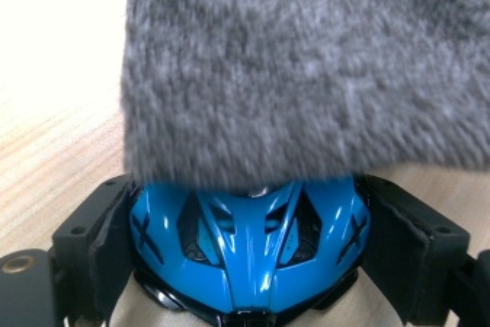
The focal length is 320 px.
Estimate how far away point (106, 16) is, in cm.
16.6
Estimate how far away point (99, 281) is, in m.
0.064
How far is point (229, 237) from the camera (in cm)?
7.5
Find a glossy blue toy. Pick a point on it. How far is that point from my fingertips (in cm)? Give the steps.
Where the fingertips would meet: at (240, 195), depth ≈ 11.4 cm
Glossy blue toy: at (250, 255), depth ≈ 7.4 cm
Forward = object depth − fingertip depth = 7.4 − 11.4 = -4.0 cm
Right of the fingertips ≈ -0.1 cm
Down from the fingertips ≈ 1.1 cm
Total distance = √(forward² + right² + down²) = √((-4.0)² + (-0.1)² + 1.1²) = 4.1 cm
